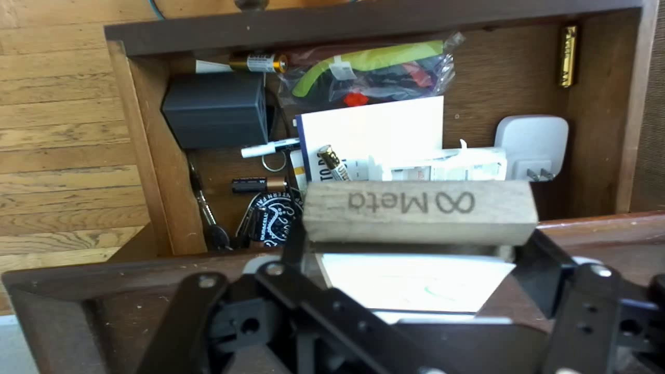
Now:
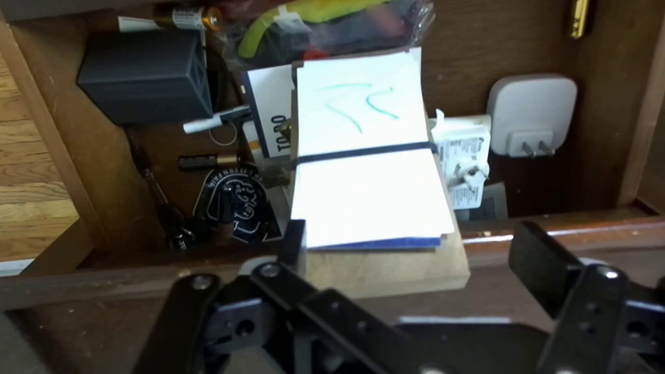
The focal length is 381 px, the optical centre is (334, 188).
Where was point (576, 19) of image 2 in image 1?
[566, 72]
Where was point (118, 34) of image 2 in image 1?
[194, 75]
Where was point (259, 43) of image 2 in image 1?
[312, 85]
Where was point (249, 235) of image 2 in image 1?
hidden
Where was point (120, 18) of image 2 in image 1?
[198, 63]
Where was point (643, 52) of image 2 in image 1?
[620, 93]
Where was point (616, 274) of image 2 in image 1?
on the gripper
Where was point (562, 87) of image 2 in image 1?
[557, 124]
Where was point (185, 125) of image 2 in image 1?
[243, 151]
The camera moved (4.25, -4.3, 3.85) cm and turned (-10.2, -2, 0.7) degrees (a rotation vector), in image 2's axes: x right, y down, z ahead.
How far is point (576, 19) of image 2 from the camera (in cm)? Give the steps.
In image 1: (566, 72)
Lens distortion: small
Without the rotation = (566, 72) rotated by (10.2, 2, -0.7) degrees = (602, -14)
Parallax in y = -14 - 19 = -33 px
Pixels from centre = -14 - 188 = -202 px
Depth = (focal length · move down - pixels from centre · move ahead) / parallax = (381 · (-4.3) - (-202) · 3.85) / (-33) = (-1638.3 - (-777.7)) / (-33) = -860.6 / (-33) = 26.1 cm
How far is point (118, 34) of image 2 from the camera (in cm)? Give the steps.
In image 1: (194, 75)
Lens distortion: small
Without the rotation = (194, 75) rotated by (10.2, 2, -0.7) degrees = (198, 0)
Parallax in x = 198 - 118 = 80 px
Pixels from centre = 198 - 334 = -136 px
Depth = (focal length · move right - pixels from centre · move ahead) / parallax = (381 · 4.25 - (-136) · 3.85) / 80 = (1619.25 - (-523.6)) / 80 = 2142.85 / 80 = 26.8 cm
